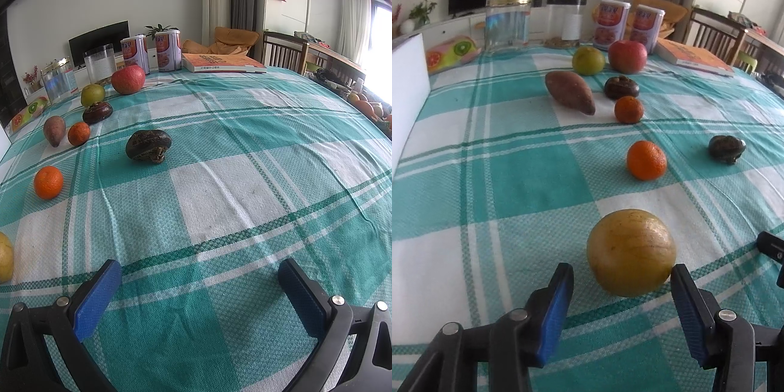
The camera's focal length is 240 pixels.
how far away is the large round yellow-brown fruit at pixel (631,252) from the camera in this shot
I need it in centimetres.
9.8 cm

Estimate the camera's range to the bright orange mandarin at pixel (646,160). I need it in centimetres.
18.2 cm

Work out how far the reddish-brown sweet potato at pixel (569,91) is from the camera's viewpoint. I need it in centimetres.
24.5 cm

Give the 3D distance separating the reddish-brown sweet potato at pixel (569,91) and the smaller darker orange mandarin at pixel (629,110). I need it in centimetres.
6.9 cm

Taking depth into account, what's the distance between the green round fruit at pixel (588,61) and the teal-and-white checked tablecloth at pixel (530,184) (centimetres)?
23.3 cm

How far would I have to move to get from the dark purple mangosteen at pixel (621,87) to the spot at (780,265) in a straight line (centimetres)?
26.4 cm

How do the smaller darker orange mandarin at pixel (629,110) and the green round fruit at pixel (588,61) compare, which is closer to the camera?
The smaller darker orange mandarin

